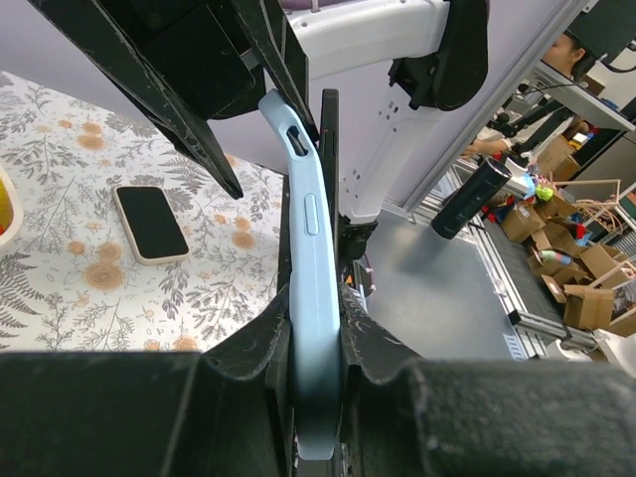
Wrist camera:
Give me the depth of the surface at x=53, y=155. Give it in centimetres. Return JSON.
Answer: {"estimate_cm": 58.9}
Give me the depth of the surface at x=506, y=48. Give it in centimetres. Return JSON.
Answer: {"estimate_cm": 71.5}
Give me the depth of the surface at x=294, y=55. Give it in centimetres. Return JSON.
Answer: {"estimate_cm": 21.3}
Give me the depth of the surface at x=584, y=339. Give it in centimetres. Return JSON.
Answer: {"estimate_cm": 88.9}
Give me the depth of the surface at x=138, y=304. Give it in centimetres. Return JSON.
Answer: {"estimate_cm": 48.7}
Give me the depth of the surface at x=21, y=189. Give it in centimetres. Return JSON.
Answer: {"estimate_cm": 52.4}
